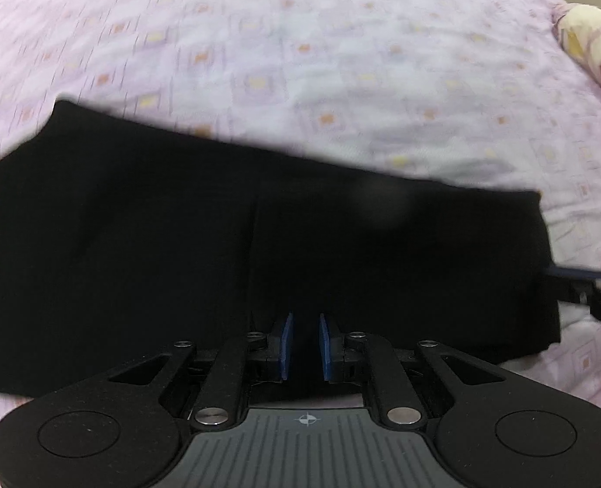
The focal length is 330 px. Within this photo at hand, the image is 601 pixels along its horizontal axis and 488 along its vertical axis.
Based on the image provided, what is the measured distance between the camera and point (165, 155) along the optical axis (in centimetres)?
18.7

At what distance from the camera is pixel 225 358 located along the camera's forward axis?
0.277 ft

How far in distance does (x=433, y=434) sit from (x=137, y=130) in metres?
0.227

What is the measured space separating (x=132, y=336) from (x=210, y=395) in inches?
4.54

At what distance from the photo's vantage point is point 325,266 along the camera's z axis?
0.168 m

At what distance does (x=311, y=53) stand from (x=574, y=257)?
0.279 metres

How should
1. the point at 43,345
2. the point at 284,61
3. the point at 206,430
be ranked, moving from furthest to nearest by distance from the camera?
the point at 284,61 → the point at 43,345 → the point at 206,430

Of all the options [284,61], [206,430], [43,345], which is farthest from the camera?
[284,61]

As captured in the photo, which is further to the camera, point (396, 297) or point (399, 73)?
point (399, 73)

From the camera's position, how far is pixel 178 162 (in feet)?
0.604

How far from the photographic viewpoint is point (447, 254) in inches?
6.83

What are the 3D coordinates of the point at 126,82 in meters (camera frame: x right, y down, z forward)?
(-0.139, -0.128, 0.211)

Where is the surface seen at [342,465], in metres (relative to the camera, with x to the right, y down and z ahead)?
(0.007, 0.039, 0.047)

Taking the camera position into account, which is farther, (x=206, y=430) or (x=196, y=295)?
(x=196, y=295)

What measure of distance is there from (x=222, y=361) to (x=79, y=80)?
0.907 ft

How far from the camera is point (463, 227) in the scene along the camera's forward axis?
175mm

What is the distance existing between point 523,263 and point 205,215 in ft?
0.644

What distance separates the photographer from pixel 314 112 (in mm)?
210

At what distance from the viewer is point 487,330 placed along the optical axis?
0.554 feet

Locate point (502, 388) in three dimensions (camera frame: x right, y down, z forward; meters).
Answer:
(0.048, 0.034, 0.061)

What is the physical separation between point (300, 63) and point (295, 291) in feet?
0.565

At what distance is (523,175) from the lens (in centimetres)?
21.7
